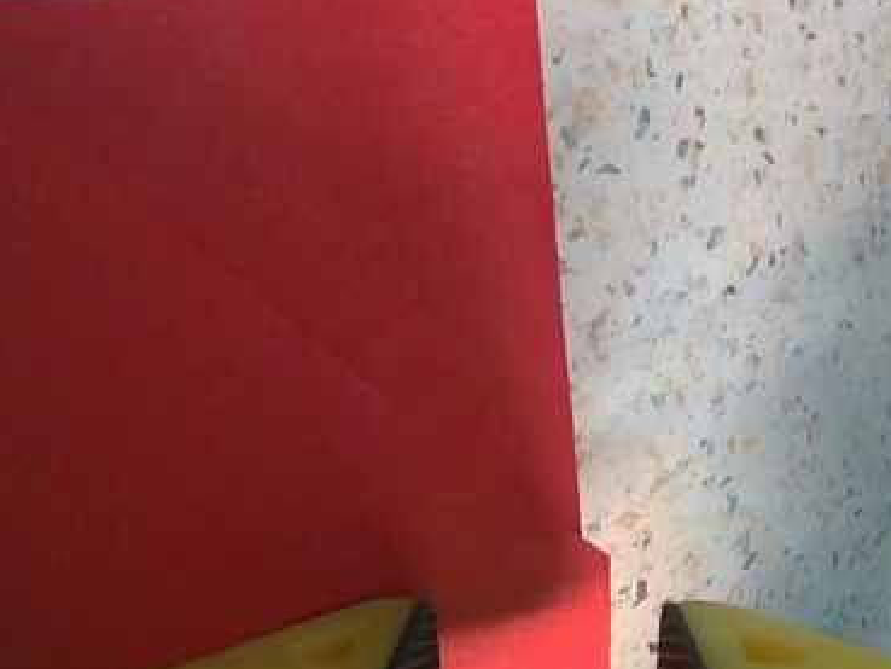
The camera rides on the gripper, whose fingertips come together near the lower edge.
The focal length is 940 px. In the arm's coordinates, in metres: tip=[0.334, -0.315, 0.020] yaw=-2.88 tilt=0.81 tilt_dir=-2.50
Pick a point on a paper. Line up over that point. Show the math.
Paper: at (150, 348)
Spot straight below the gripper: (492, 612)
Gap right in the image ≈ -0.032 m
Gap up in the image ≈ 0.034 m
Image right, in the arm's axes = (cos(yaw), sin(yaw)) = (cos(-2.88), sin(-2.88)) = (-0.966, -0.259)
Image up, in the arm's axes = (-sin(yaw), cos(yaw)) = (0.259, -0.966)
Move = gap right × image right + gap up × image up = -0.032 × (-0.966, -0.259) + 0.034 × (0.259, -0.966) = (0.040, -0.025) m
New position = tip + move = (0.334, -0.315) + (0.040, -0.025) = (0.374, -0.340) m
Distance to move = √(0.040² + (-0.025)²) = 0.047 m
Lined up to begin with (within 0.02 m)? 0.047 ≥ 0.02, so no
